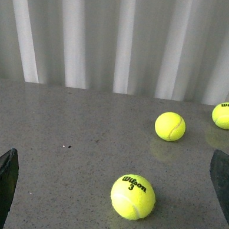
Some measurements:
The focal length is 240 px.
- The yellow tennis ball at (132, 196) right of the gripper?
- Yes
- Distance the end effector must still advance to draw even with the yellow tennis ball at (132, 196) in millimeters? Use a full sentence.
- Moving straight along its axis, the tool tip reaches the level of the yellow tennis ball at (132, 196) after 156 millimetres.
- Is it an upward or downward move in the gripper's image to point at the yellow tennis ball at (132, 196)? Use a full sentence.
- To line up on the yellow tennis ball at (132, 196), the camera view shows the gripper should go down.
